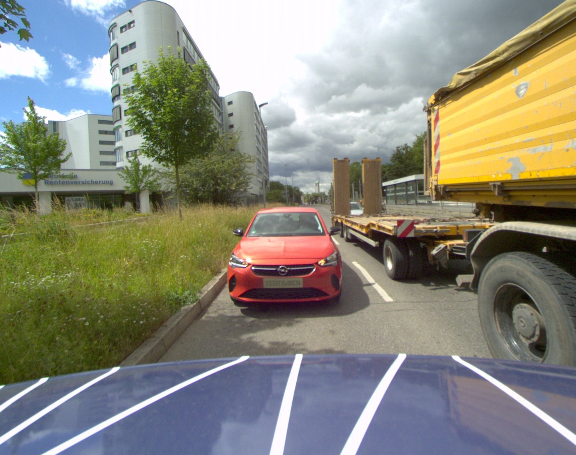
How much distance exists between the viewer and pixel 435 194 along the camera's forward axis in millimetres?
3375

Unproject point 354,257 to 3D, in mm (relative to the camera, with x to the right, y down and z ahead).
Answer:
(1946, 839, 8801)

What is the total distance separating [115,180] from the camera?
3677 centimetres

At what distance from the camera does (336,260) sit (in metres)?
4.53

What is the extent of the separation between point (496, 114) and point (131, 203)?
4319 cm

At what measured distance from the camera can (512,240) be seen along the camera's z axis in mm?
2774

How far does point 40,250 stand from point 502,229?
808 cm

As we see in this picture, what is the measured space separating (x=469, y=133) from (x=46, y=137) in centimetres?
1925

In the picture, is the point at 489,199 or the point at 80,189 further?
the point at 80,189

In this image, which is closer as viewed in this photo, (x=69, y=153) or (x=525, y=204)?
(x=525, y=204)

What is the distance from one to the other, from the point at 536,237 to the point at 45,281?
6.92m

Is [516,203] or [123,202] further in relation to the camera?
[123,202]

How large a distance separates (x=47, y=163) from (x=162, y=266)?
50.6ft

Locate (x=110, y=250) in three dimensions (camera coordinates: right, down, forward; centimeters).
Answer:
(-351, 45, 630)

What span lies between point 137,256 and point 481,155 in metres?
5.95

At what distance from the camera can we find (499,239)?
2.85m

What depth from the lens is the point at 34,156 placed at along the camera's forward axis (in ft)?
51.3

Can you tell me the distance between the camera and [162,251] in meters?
6.87

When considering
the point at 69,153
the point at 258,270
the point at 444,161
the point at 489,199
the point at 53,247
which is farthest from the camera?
the point at 69,153

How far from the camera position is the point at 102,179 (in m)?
36.1

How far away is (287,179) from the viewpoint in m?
55.9

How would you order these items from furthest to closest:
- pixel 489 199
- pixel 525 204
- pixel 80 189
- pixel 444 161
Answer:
pixel 80 189 → pixel 444 161 → pixel 489 199 → pixel 525 204

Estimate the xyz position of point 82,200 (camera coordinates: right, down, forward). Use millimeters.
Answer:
(-27166, -3637, 41611)
